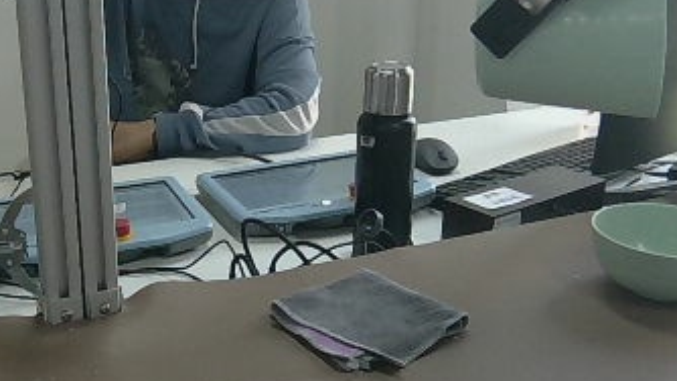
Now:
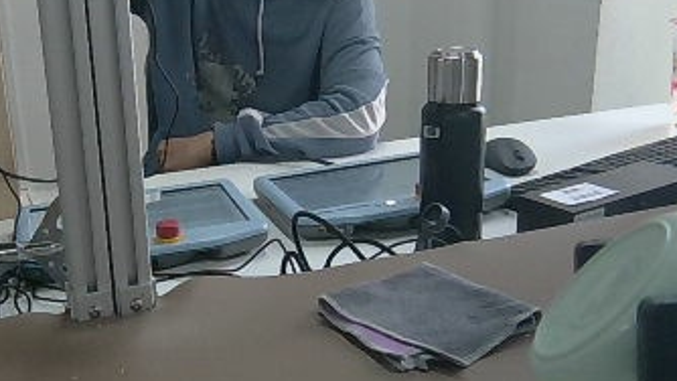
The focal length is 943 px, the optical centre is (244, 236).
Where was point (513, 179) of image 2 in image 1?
[438, 179]
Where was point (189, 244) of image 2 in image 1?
[140, 242]
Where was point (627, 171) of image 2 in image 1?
[541, 174]
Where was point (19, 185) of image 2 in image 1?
out of view
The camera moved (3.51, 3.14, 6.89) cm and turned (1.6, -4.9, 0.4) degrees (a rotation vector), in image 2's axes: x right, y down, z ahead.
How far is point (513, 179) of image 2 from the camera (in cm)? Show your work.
In image 1: (438, 179)
Lens distortion: small
With the camera's turn undone = (438, 179) rotated by (-1.6, 4.9, -0.4) degrees = (523, 203)
Shift in y = 203 - 179 = 24 px
Pixels from centre = 203 - 236 = -33 px
Depth = (focal length * move down - pixels from centre * move ahead) / shift = (943 * 3.14 - (-33) * 6.89) / 24 = (2961.02 - (-227.37)) / 24 = 3188.39 / 24 = 132.8 cm
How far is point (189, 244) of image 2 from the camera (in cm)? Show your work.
In image 1: (140, 242)
Lens distortion: small
With the camera's turn undone = (140, 242) rotated by (-1.6, 4.9, -0.4) degrees = (221, 269)
Shift in x = 221 - 189 = 32 px
Pixels from centre = 221 - 244 = -23 px
Depth = (focal length * move right - pixels from centre * move ahead) / shift = (943 * 3.51 - (-23) * 6.89) / 32 = (3309.93 - (-158.47)) / 32 = 3468.4 / 32 = 108.4 cm
